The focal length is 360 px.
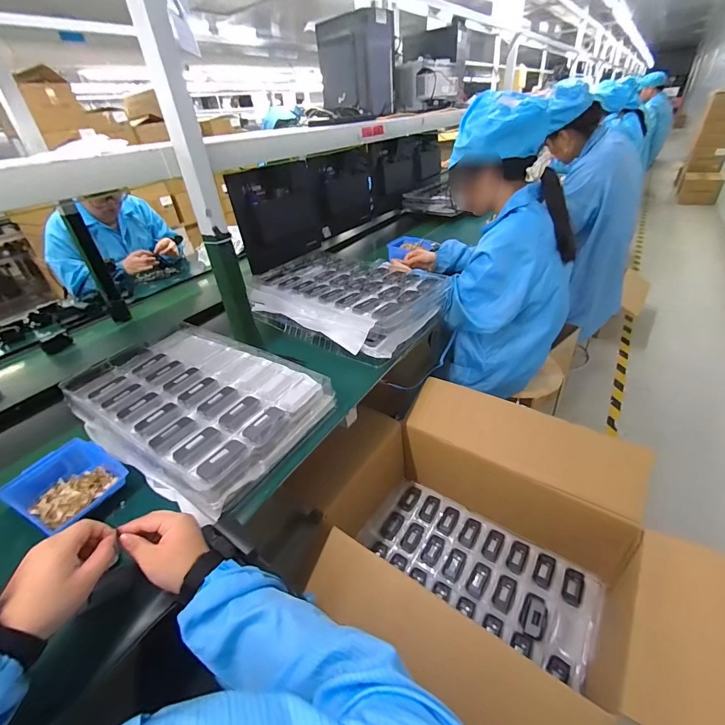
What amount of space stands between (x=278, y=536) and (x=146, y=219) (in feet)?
4.649

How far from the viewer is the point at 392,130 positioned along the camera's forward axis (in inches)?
45.59

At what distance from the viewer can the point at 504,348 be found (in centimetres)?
101.1

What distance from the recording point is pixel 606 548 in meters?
0.773

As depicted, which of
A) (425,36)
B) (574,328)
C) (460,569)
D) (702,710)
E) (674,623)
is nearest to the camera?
(702,710)

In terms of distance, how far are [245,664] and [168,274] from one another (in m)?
1.487

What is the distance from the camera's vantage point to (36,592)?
14.26 inches

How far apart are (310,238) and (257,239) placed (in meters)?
0.275

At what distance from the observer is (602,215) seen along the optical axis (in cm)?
143.4

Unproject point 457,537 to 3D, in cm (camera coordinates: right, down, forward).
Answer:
(24.1, 44.4, 90.1)

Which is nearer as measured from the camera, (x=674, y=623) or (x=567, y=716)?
(x=567, y=716)

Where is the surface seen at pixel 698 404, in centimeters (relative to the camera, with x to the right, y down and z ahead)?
(166.2, 20.9, 176.0)

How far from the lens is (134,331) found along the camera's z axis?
117.3 cm

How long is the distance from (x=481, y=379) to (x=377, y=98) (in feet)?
4.127

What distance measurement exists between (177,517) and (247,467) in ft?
0.394

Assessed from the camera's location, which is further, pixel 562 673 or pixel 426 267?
pixel 426 267

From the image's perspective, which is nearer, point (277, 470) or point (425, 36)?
point (277, 470)

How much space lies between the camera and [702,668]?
477 mm

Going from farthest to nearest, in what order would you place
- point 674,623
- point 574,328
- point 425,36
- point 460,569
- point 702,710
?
point 425,36 > point 574,328 > point 460,569 > point 674,623 > point 702,710

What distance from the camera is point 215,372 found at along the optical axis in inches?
29.30

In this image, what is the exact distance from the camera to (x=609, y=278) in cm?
157.4

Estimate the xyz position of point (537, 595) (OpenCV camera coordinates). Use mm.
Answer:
(382, 509, 777)

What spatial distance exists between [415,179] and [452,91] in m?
0.410
